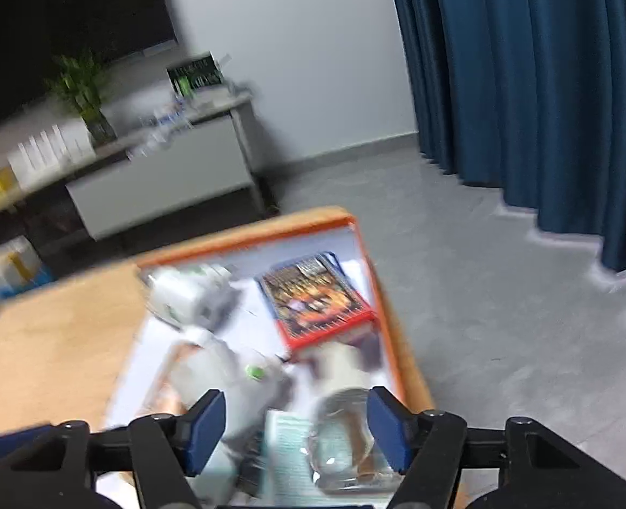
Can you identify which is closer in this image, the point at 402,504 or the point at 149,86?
the point at 402,504

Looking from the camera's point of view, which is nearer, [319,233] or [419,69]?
[319,233]

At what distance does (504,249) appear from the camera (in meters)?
1.002

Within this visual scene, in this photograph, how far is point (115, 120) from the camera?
1502 millimetres

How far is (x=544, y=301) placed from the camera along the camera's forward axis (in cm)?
80.7

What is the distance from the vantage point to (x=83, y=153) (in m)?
1.428

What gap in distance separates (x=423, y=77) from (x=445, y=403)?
124.6 centimetres

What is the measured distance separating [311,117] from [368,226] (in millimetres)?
672

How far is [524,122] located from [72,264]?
1.794 metres

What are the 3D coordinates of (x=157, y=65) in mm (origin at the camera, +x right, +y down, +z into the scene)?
(-619, -793, 1434)

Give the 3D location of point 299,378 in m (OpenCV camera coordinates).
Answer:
(-0.009, 0.088, 0.278)

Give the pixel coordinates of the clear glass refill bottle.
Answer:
[349,454]

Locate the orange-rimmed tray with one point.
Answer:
(403, 354)

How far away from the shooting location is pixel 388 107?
5.536ft

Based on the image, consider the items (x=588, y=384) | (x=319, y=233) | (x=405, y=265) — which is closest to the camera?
(x=319, y=233)

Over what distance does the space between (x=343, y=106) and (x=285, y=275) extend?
4.953 ft

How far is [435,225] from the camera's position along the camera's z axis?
1.187 m

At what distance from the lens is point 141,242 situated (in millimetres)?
1554

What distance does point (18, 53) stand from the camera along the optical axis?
1.179 m
